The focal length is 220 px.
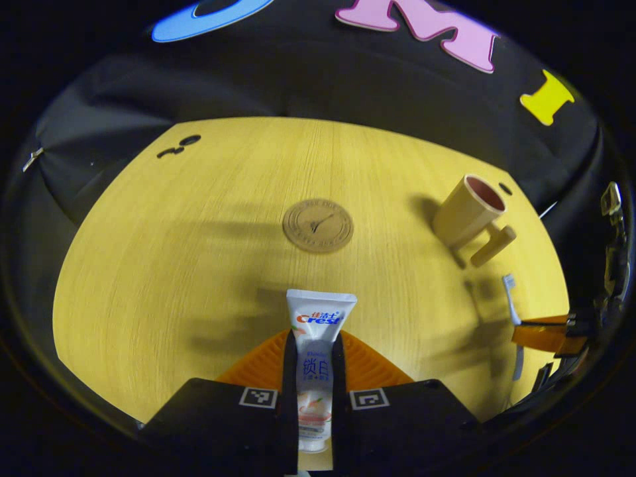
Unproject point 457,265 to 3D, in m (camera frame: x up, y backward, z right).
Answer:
(-0.039, -0.238, 0.187)

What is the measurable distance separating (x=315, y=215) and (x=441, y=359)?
0.808 feet

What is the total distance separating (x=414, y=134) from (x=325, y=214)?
0.422 m

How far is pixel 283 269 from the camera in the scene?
0.712 ft

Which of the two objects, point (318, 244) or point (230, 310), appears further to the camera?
point (318, 244)

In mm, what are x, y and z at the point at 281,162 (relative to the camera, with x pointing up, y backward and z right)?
(142, -325, -59)

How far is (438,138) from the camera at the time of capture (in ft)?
1.466

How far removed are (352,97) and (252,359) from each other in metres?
0.526

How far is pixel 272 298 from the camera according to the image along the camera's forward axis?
0.646 feet

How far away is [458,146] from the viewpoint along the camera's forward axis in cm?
45.3

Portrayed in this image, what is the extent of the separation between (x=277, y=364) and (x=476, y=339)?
242 millimetres

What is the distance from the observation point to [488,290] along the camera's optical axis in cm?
21.6

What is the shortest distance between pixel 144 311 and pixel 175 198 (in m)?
0.186

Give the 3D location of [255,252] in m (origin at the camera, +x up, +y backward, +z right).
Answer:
(-0.017, -0.225, -0.069)

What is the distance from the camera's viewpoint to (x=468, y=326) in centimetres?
18.6

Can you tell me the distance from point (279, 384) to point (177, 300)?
171 millimetres

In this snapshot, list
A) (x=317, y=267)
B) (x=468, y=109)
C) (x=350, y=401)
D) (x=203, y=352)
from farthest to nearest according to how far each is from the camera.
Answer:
(x=468, y=109), (x=317, y=267), (x=203, y=352), (x=350, y=401)

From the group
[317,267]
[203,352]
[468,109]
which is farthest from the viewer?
[468,109]

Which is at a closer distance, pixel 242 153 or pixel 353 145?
pixel 242 153

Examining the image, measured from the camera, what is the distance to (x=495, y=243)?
0.621 feet

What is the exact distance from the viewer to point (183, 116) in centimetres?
37.1

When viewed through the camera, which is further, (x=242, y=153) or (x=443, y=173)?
(x=443, y=173)

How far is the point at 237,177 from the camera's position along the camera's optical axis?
293 millimetres
